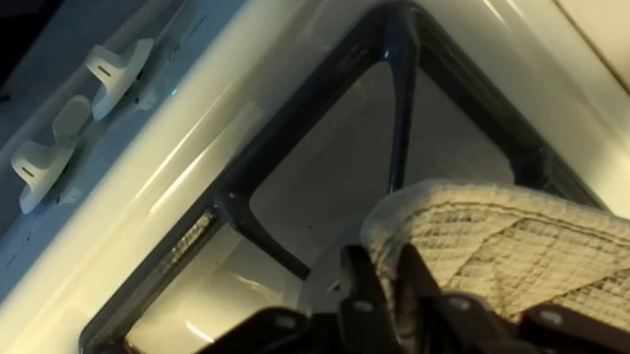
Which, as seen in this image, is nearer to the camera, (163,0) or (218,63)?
(218,63)

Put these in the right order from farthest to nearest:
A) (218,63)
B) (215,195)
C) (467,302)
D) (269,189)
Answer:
1. (269,189)
2. (215,195)
3. (218,63)
4. (467,302)

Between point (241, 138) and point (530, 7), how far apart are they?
153 millimetres

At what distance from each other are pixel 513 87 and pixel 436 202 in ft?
0.472

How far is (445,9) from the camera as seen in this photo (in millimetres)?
277

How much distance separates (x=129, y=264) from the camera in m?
0.290

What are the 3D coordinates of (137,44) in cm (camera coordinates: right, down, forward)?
(-10.0, -7.5, 31.4)

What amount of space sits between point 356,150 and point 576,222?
15.1 cm

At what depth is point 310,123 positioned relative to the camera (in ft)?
0.919

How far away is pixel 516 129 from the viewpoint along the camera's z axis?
0.301 meters

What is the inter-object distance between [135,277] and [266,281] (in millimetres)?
82

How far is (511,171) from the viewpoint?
1.018 ft

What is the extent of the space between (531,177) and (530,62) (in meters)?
0.058

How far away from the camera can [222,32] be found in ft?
0.851

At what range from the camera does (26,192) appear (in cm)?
32.8

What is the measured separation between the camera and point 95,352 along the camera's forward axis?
0.297 meters

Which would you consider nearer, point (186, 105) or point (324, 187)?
point (186, 105)

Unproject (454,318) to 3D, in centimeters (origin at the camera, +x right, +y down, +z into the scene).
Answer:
(3.0, 3.1, 12.2)

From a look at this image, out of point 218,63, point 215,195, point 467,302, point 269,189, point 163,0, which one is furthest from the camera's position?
point 163,0

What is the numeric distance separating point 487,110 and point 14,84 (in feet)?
3.329

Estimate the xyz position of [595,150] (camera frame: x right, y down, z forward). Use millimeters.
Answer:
(152, -14, 314)

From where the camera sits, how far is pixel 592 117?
0.306 meters

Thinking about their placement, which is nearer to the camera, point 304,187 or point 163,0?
point 304,187
